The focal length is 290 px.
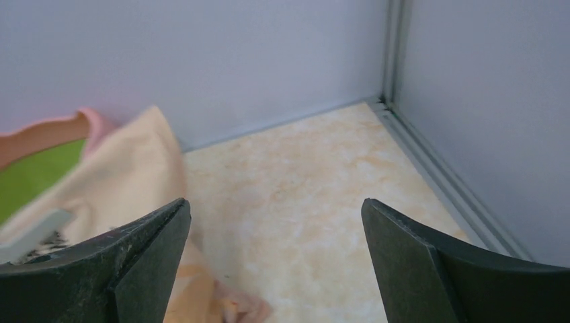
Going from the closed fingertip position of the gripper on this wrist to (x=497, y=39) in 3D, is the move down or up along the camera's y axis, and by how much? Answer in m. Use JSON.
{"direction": "up", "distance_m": 0.171}

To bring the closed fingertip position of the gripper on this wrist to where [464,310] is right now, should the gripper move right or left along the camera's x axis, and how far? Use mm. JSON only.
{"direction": "right", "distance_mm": 46}

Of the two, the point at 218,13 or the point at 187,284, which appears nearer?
the point at 187,284

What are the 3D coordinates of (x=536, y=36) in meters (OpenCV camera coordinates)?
(0.266, -0.135, 0.304)

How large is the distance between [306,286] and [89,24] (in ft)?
1.664

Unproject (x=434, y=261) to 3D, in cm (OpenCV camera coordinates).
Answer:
(4.2, 2.7, 8.0)

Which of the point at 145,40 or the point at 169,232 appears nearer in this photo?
the point at 169,232

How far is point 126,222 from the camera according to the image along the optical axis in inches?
10.85

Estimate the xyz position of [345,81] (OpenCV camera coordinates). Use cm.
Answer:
(12.8, -17.4, 62.0)

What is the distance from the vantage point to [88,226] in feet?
0.904

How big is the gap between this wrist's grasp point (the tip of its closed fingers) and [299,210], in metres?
0.319

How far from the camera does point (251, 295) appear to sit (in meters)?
0.383

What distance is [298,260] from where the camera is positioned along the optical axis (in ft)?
1.335

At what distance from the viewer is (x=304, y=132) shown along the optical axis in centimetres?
58.5

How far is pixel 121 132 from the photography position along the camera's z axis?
0.276 m

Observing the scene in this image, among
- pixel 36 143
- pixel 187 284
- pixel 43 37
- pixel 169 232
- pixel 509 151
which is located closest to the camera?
pixel 169 232

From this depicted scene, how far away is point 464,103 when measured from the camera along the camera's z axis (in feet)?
1.422

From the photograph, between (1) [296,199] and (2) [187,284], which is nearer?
(2) [187,284]

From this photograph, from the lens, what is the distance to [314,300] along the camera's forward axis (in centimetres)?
36.7

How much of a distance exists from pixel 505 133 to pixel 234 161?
43.0 centimetres

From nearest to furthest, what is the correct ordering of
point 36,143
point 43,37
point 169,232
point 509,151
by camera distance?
point 169,232
point 509,151
point 43,37
point 36,143

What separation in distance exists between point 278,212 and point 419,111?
0.335 metres

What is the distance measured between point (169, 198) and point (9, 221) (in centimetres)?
13.3

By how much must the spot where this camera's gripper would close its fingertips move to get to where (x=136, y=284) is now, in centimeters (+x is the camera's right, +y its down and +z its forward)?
(-4.4, 1.9, -5.5)

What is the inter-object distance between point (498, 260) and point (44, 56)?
622mm

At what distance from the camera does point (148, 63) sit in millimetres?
507

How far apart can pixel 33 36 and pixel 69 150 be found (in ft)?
0.736
